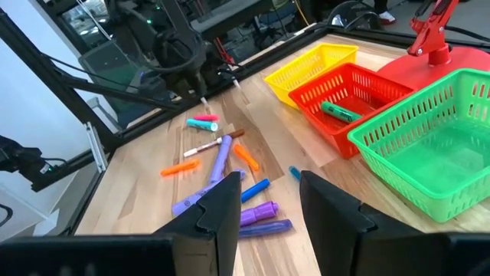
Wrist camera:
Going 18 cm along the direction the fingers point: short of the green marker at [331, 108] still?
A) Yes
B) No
A
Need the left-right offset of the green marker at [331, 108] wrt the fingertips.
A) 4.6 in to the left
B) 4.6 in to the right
B
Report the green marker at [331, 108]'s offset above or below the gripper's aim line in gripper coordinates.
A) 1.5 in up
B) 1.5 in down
B
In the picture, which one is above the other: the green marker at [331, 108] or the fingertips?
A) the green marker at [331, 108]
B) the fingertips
A
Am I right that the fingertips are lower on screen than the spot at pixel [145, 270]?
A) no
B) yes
A
